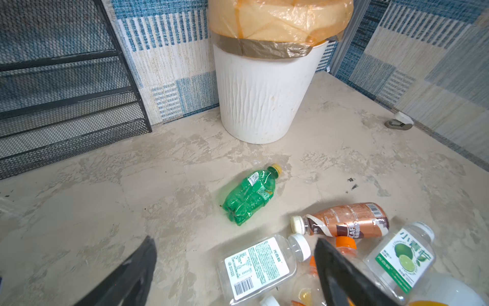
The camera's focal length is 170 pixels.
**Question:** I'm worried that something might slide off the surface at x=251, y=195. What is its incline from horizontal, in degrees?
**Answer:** 20 degrees.

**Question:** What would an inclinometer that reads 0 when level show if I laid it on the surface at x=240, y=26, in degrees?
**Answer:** 73 degrees.

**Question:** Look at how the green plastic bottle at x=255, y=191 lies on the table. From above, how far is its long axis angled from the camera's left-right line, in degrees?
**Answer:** 42 degrees.

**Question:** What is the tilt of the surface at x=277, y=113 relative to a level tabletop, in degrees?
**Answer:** 85 degrees.

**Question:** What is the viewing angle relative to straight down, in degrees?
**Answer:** 39 degrees.

